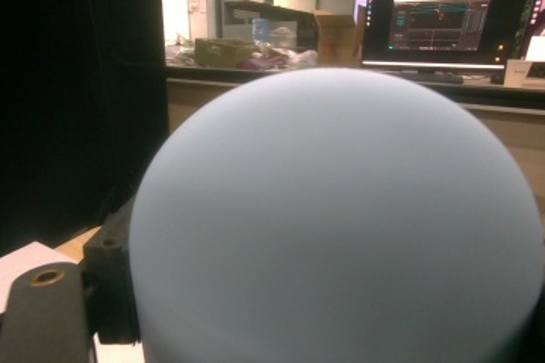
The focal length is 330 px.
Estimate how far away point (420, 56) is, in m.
1.50
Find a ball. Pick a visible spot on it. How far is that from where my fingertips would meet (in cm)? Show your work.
Where the fingertips would meet: at (284, 200), depth ≈ 11.2 cm
Ball: at (332, 220), depth ≈ 6.1 cm
Ahead = object depth − fingertip depth = 6.1 − 11.2 = -5.1 cm
Right of the fingertips ≈ 0.5 cm
Down from the fingertips ≈ 0.1 cm
Distance = √(ahead² + right² + down²) = √((-5.1)² + 0.5² + 0.1²) = 5.1 cm
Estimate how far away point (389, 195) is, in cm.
6.2
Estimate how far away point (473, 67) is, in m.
1.43
